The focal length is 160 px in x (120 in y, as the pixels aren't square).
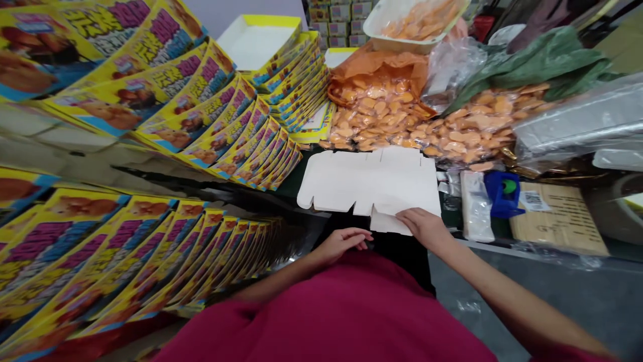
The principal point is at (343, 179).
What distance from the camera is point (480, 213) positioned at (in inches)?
17.74

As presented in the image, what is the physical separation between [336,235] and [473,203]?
415 millimetres

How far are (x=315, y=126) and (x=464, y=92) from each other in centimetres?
55.2

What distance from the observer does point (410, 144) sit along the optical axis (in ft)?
2.12

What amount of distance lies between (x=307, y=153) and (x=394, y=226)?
487 mm

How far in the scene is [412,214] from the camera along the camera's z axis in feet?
1.02

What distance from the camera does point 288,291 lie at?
9.56 inches

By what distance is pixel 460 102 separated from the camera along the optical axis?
0.57 meters

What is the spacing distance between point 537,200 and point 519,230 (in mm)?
147

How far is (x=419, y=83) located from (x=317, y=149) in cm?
48.0

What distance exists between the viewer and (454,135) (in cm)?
59.0

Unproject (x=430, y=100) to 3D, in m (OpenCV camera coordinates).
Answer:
(0.354, -0.422, 0.648)

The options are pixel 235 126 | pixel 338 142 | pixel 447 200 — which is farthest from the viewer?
pixel 338 142

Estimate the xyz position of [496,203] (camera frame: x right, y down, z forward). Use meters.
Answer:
(0.436, 0.089, 0.455)

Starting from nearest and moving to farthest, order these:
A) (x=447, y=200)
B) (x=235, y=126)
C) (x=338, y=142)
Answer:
(x=235, y=126), (x=447, y=200), (x=338, y=142)

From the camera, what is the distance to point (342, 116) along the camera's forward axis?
2.264 feet

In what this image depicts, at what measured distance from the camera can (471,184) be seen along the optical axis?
518 mm

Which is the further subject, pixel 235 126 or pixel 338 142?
pixel 338 142

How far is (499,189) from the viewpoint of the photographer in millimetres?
476

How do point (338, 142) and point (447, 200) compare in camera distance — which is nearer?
point (447, 200)

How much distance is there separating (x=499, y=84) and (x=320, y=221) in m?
1.28

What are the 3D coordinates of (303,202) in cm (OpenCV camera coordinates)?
(-13.7, 10.3, 54.7)
